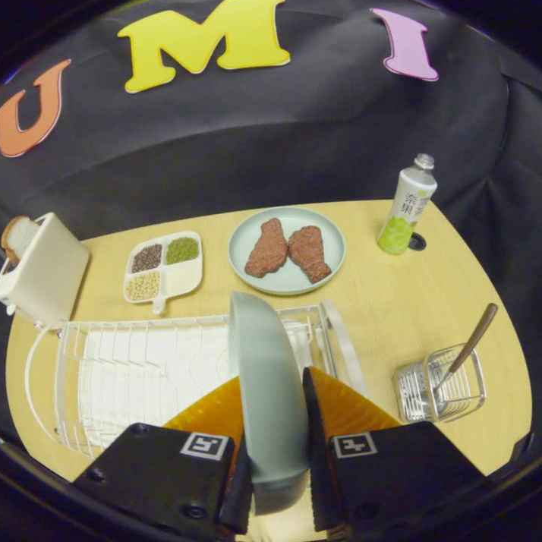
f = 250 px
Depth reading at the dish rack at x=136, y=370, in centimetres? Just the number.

29.7

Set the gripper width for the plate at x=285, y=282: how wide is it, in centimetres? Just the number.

21.6

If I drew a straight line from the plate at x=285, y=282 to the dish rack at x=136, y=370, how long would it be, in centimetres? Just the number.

29.6

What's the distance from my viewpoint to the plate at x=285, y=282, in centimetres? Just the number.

40.8

